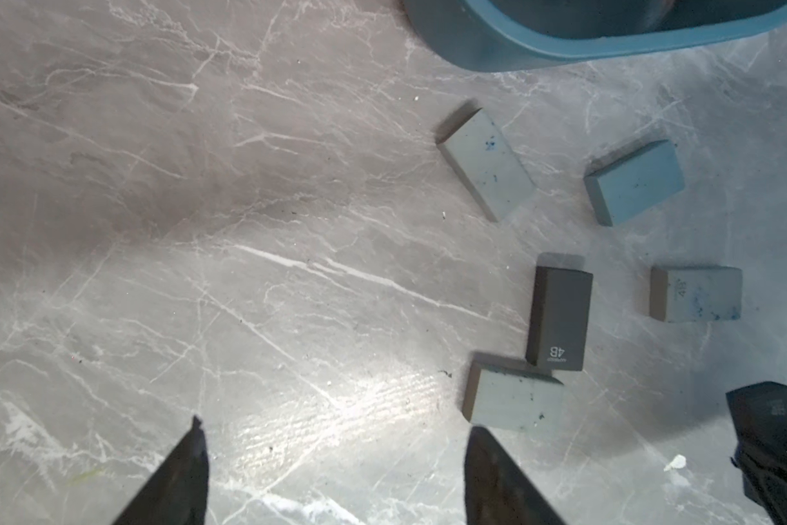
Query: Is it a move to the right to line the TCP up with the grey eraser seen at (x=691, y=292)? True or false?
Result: True.
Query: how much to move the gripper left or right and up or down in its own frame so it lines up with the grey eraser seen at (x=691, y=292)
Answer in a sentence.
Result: In gripper coordinates, pointing the fingers straight at the grey eraser seen at (x=691, y=292) calls for a shift of 176 millimetres to the right and 45 millimetres down.
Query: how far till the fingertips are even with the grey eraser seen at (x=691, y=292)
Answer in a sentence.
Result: The remaining forward travel before the fingers are even with the grey eraser seen at (x=691, y=292) is 112 millimetres.
